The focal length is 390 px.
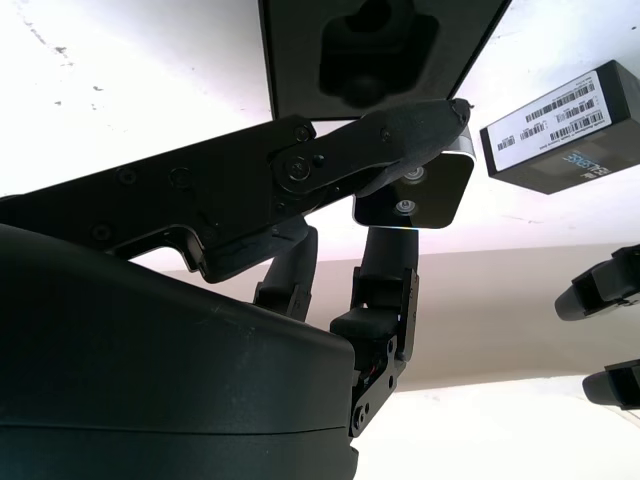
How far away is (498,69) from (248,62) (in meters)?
0.145

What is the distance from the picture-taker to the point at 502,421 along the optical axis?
0.821 metres

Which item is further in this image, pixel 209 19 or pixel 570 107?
pixel 570 107

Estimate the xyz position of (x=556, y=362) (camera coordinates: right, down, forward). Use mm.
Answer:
(579, 309, 990)

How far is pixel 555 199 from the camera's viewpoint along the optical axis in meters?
0.477

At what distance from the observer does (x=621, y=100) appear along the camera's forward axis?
0.222 metres

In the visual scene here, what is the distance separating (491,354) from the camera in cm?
99.0

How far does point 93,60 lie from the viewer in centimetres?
20.0

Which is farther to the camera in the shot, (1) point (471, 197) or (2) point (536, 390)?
(2) point (536, 390)

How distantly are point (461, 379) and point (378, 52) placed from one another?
2.699 feet

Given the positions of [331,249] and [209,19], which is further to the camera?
[331,249]

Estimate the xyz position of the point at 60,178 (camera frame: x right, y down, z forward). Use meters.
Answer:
(-0.220, -0.051, 0.320)

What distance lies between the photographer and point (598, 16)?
19.6 centimetres

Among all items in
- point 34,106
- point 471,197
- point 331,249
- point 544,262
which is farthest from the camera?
point 544,262

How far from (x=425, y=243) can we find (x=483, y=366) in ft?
1.660

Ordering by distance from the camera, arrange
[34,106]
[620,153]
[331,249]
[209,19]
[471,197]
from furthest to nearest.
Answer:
[331,249] → [471,197] → [620,153] → [34,106] → [209,19]

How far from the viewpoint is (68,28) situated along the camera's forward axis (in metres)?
0.180

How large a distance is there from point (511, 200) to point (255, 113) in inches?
13.44

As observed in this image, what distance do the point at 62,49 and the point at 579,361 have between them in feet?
3.869

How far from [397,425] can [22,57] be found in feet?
2.707

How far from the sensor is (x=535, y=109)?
0.262 meters

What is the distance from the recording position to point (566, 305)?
266 millimetres

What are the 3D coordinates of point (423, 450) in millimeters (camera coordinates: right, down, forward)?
(202, 444, 828)
